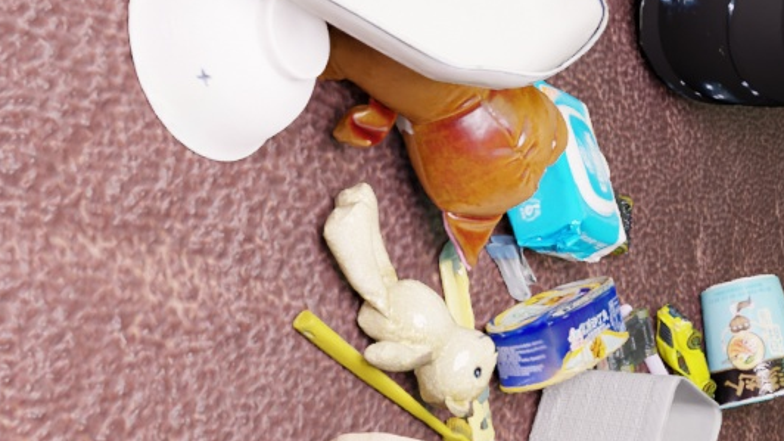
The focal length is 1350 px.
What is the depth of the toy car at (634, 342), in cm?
113.5
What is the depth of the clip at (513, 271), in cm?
99.6
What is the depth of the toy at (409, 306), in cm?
83.1
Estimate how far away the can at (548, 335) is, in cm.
99.5
